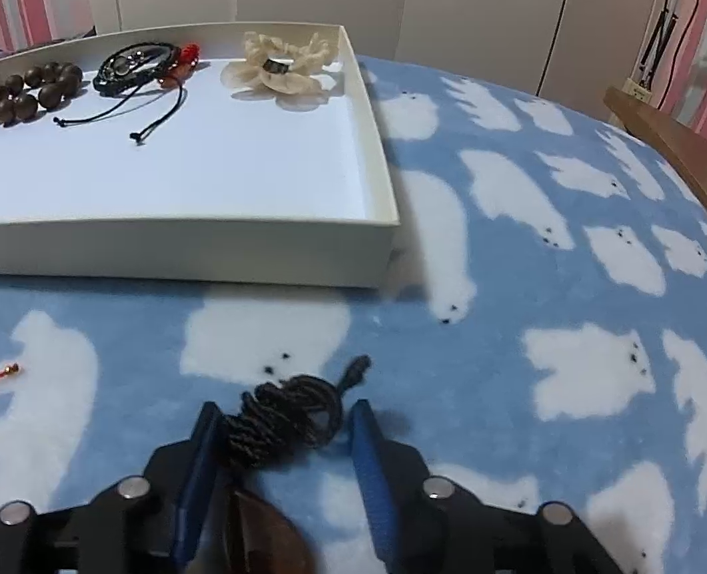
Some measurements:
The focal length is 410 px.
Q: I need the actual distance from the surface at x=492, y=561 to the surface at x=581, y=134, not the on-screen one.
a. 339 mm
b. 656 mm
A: a
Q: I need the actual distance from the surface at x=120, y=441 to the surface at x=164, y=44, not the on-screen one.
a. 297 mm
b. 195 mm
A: a
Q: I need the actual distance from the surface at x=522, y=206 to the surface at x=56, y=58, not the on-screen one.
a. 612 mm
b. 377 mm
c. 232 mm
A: b
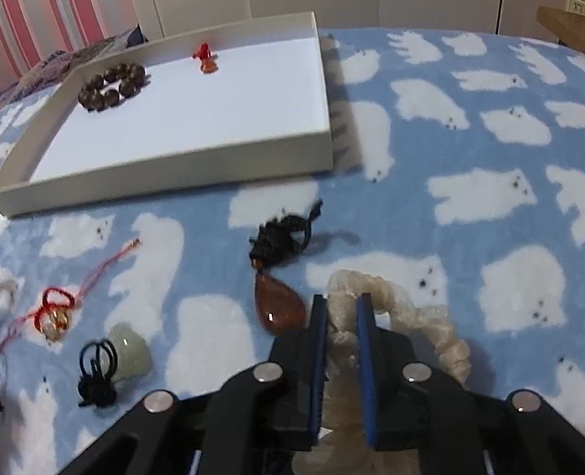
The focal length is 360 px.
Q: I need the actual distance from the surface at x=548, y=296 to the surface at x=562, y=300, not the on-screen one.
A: 9 mm.
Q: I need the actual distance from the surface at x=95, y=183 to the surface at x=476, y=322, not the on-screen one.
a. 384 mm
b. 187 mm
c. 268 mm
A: c
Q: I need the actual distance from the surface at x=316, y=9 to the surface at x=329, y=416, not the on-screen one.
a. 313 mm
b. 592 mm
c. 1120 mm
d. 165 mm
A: c
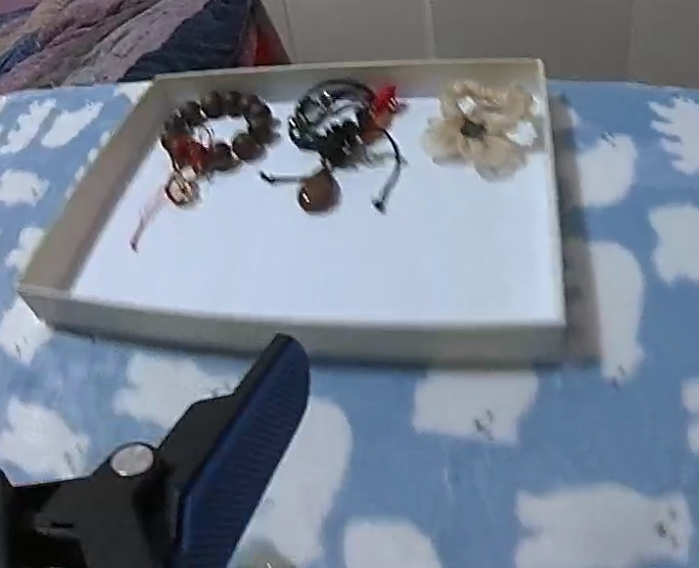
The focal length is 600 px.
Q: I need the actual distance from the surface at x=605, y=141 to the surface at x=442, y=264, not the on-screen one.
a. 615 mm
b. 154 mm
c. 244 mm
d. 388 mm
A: b
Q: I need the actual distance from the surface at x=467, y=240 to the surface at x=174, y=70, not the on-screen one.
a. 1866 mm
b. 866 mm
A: b
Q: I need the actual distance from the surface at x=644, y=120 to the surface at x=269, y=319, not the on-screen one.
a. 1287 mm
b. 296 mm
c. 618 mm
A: b
